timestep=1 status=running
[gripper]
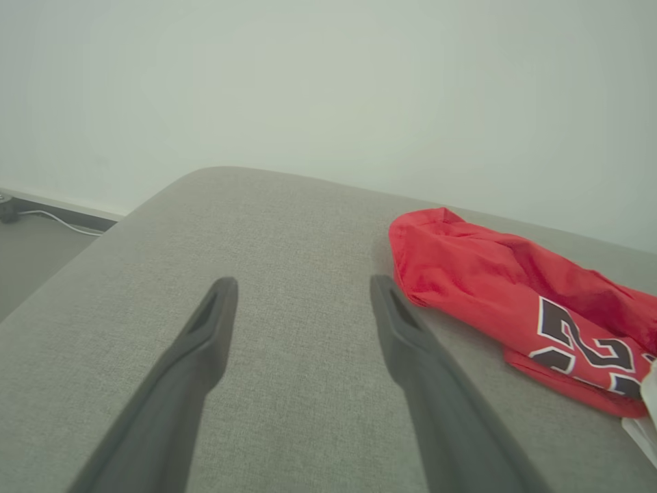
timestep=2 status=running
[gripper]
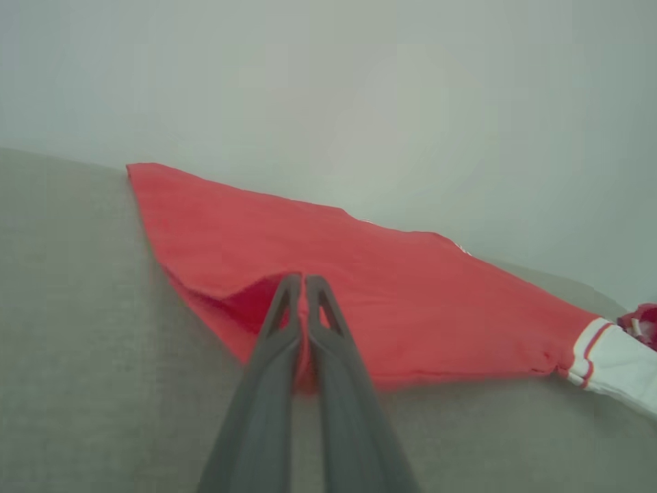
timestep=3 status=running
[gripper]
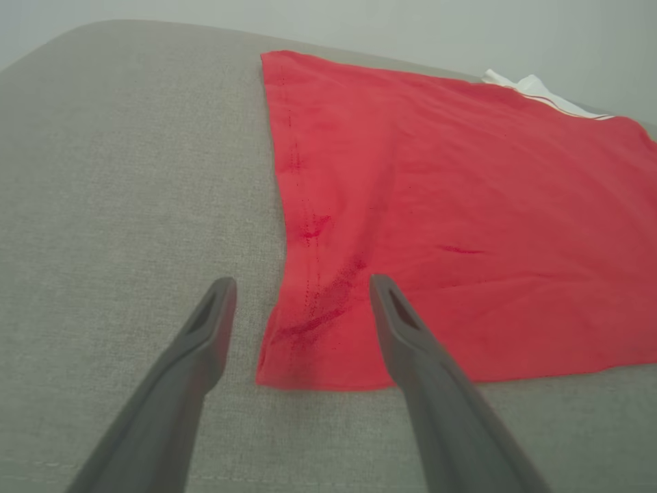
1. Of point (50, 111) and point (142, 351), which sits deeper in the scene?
Point (50, 111)
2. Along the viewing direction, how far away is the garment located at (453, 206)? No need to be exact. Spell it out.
Nine inches
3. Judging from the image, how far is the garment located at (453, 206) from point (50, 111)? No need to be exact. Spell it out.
Twelve inches
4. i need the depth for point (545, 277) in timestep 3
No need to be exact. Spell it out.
Nine inches
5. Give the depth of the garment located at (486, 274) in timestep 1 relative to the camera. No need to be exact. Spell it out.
Twelve inches
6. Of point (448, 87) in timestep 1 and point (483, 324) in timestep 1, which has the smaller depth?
Point (483, 324) in timestep 1
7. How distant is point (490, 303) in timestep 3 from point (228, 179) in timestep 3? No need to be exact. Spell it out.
Seven inches
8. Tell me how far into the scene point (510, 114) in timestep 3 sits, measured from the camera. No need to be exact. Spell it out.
Fourteen inches
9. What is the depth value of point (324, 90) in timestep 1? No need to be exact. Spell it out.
Twenty-six inches
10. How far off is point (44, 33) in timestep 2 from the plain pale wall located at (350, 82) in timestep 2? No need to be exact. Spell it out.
Thirteen inches
